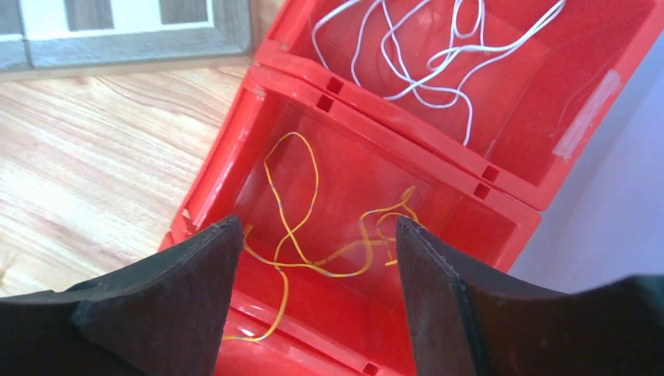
which is deeper the spot at pixel (243, 357) or the spot at pixel (569, 209) The spot at pixel (569, 209)
Which has the lower depth value, the spot at pixel (301, 251) or the spot at pixel (419, 124)? The spot at pixel (419, 124)
Estimate the camera's range to the spot at pixel (231, 131). 205mm
